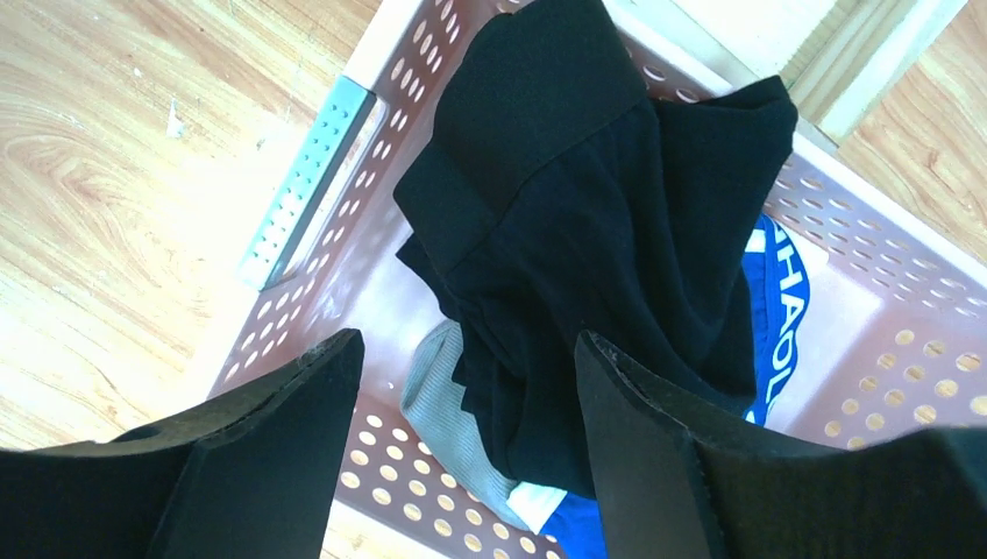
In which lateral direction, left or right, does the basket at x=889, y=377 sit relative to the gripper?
right

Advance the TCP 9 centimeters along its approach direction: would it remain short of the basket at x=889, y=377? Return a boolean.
False

